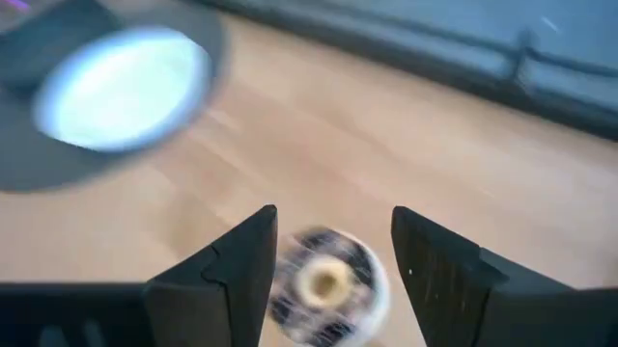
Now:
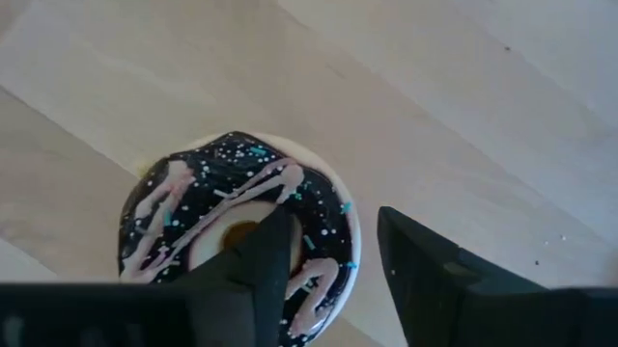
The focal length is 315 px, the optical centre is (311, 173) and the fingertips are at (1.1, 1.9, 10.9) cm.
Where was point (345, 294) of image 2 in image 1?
[377, 304]
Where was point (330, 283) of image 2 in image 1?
[366, 298]
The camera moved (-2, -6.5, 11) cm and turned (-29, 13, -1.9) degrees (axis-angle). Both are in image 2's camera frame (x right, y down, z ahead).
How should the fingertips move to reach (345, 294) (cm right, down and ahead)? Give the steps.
Match in image 1: (377, 304)
Lens distortion: small
Corrected for the turn = (377, 304) rotated by (29, -13, 1.9) degrees = (300, 137)
Parallax in y = 137 - 294 = -157 px
Pixels from centre = 137 - 173 = -36 px
Depth = (focal length * move down - pixels from centre * move ahead) / parallax = (315 * (-6.5) - (-36) * 11) / (-157) = (-2047.5 - (-396)) / (-157) = -1651.5 / (-157) = 10.5 cm
Right of the camera = (x - centre x) * depth / focal length = (345 - 311) * 10.5 / 315 = 1.1 cm
Down from the camera = (y - centre y) * depth / focal length = (294 - 173) * 10.5 / 315 = 4.0 cm
Offset = (right, down, depth) - fingertips = (1.1, 4.0, 10.5) - (1.1, 1.9, 10.9) = (0.0, 2.1, -0.4) cm
If I closed now, would that point be between the fingertips? no
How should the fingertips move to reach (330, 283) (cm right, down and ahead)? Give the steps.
Match in image 1: (366, 298)
Lens distortion: small
Corrected for the turn = (366, 298) rotated by (29, -13, 1.9) degrees = (290, 132)
Parallax in y = 132 - 283 = -151 px
Pixels from centre = 132 - 173 = -41 px
Depth = (focal length * move down - pixels from centre * move ahead) / parallax = (315 * (-6.5) - (-41) * 11) / (-151) = (-2047.5 - (-451)) / (-151) = -1596.5 / (-151) = 10.6 cm
Right of the camera = (x - centre x) * depth / focal length = (330 - 311) * 10.6 / 315 = 0.6 cm
Down from the camera = (y - centre y) * depth / focal length = (283 - 173) * 10.6 / 315 = 3.7 cm
Offset = (right, down, depth) - fingertips = (0.6, 3.7, 10.6) - (1.1, 1.9, 10.9) = (-0.5, 1.8, -0.3) cm
If I closed now, would that point be between the fingertips? maybe
